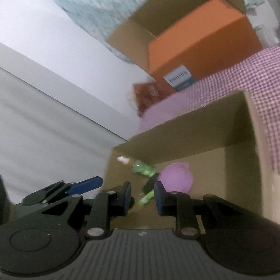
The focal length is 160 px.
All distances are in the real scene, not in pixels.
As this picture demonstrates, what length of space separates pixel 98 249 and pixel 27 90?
128.9 cm

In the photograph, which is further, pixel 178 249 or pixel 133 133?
pixel 133 133

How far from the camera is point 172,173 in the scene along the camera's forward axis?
303 mm

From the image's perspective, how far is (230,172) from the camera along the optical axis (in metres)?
0.228

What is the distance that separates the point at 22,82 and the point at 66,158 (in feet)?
2.293

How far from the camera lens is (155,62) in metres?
0.550

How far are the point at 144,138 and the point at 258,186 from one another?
8.41 inches

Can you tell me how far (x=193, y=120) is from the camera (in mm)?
225

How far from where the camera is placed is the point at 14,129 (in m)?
0.867

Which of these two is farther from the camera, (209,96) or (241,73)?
(209,96)

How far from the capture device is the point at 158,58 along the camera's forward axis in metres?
0.543

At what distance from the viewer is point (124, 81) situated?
1.196 meters

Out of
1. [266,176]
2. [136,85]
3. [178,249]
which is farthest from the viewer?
[136,85]

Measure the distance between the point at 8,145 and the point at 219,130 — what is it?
1.178m

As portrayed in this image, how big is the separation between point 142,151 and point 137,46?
0.484 m

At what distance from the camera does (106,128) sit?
1351 millimetres

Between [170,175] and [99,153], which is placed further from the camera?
[99,153]

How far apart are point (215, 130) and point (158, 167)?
180 mm

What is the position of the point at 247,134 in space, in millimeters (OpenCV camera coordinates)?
(168, -10, 211)

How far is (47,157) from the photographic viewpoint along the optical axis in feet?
3.322

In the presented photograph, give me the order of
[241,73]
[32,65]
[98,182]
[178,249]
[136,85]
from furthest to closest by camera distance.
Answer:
1. [136,85]
2. [32,65]
3. [241,73]
4. [98,182]
5. [178,249]

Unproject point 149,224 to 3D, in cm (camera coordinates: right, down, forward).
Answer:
(1.9, 17.8, 30.5)

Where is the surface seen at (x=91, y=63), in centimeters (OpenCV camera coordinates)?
(-35.0, -55.7, 103.7)
